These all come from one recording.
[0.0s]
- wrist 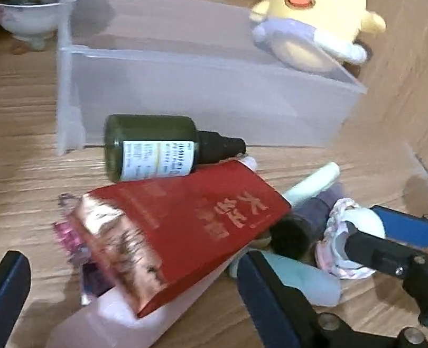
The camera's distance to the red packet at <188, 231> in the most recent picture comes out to one hundred forty-five millimetres.
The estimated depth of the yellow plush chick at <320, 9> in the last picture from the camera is three hundred eighty-one millimetres.
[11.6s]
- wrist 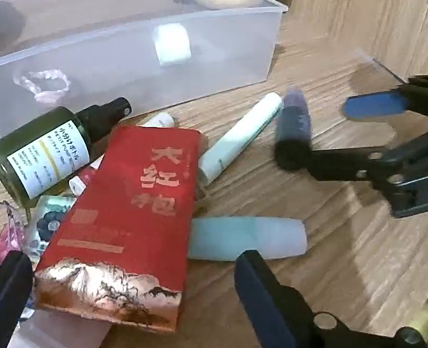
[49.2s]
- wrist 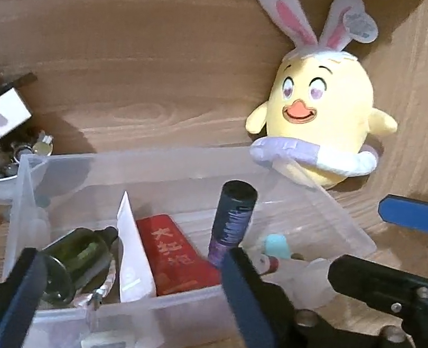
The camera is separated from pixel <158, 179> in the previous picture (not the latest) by one hundred sixty-four millimetres.
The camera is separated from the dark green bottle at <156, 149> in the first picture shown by one hundred eighty-two millimetres.
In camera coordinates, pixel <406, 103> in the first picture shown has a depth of four hundred ten millimetres.
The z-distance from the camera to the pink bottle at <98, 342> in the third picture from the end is one hundred fourteen millimetres.
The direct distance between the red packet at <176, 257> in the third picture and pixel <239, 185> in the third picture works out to eighty-six millimetres.
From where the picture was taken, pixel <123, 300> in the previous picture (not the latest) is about one hundred two millimetres away.
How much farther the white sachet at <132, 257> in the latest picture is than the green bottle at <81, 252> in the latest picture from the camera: thirty-nine millimetres.
